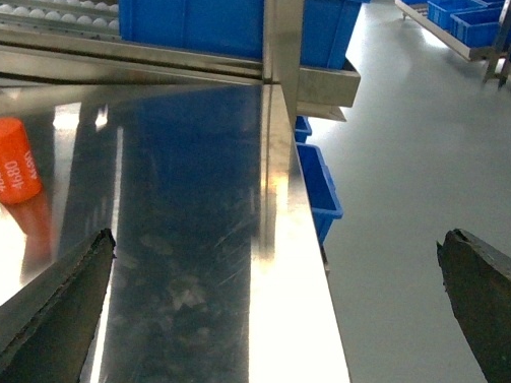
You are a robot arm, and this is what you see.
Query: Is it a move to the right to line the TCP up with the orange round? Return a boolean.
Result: false
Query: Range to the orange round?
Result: 40.0 cm
